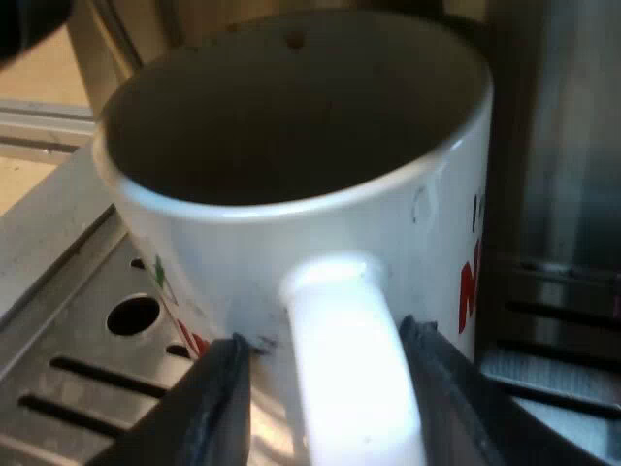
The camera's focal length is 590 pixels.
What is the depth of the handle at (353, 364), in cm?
9.8
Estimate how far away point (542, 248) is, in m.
0.203
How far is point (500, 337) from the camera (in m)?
0.190
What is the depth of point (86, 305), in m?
0.226
